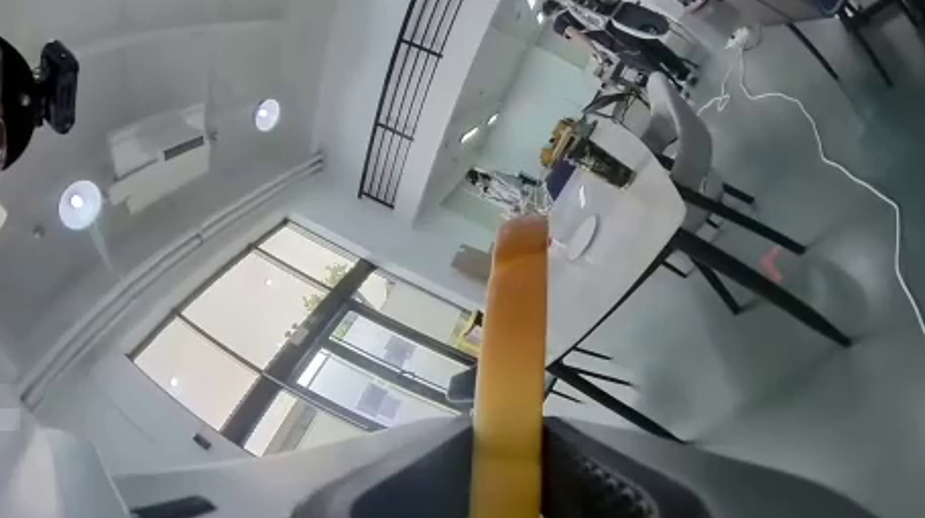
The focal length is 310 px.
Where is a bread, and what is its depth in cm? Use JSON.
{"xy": [509, 366], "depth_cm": 10.0}
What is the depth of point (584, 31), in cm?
214.0
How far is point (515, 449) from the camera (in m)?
0.09
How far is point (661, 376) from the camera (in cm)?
131.7
